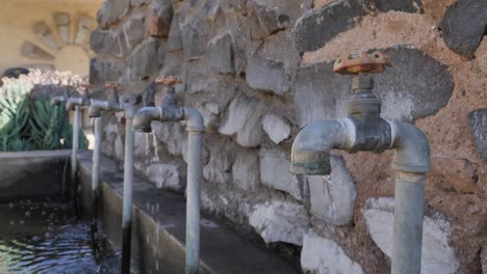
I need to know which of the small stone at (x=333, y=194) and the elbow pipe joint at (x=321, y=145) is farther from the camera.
the small stone
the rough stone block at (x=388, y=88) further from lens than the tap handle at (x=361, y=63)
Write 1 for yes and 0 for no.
1
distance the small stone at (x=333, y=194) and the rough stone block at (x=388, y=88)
7.9 inches
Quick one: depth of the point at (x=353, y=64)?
31.4 inches
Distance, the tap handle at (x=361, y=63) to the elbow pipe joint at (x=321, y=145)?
3.9 inches
